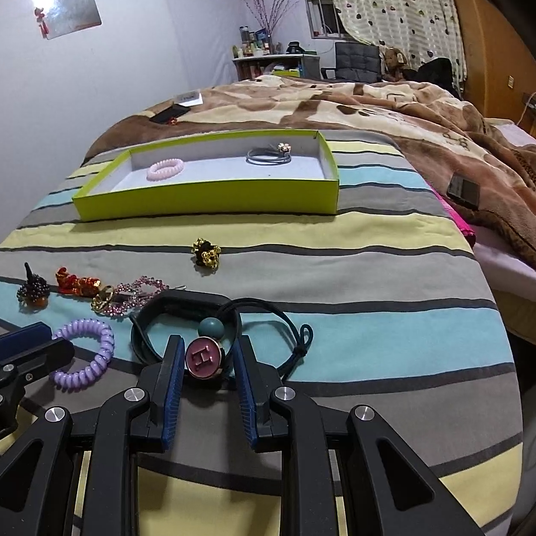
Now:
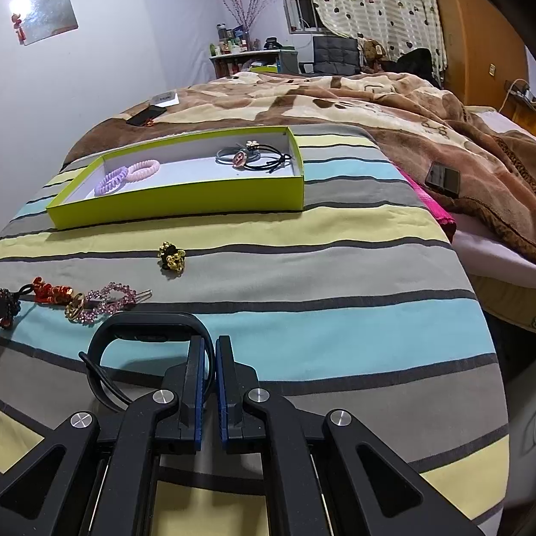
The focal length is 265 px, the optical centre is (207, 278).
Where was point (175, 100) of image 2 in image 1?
[199, 100]
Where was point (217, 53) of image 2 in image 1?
[240, 55]
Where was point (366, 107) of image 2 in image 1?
[389, 116]
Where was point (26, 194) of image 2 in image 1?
[45, 187]
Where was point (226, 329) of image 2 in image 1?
[262, 328]
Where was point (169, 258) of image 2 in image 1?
[204, 254]
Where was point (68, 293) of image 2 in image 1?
[96, 285]
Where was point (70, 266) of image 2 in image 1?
[97, 258]
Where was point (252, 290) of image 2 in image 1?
[288, 290]
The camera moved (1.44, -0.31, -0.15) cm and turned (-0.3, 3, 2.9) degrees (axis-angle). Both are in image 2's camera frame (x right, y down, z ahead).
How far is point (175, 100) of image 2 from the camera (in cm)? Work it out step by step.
Match in image 1: (199, 100)
Lens distortion: too large to triangulate
Depth by eye ≈ 88.6 cm
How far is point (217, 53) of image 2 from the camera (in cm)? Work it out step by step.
Match in image 1: (240, 55)
Lens distortion: too large to triangulate
Depth by eye ≈ 188.9 cm
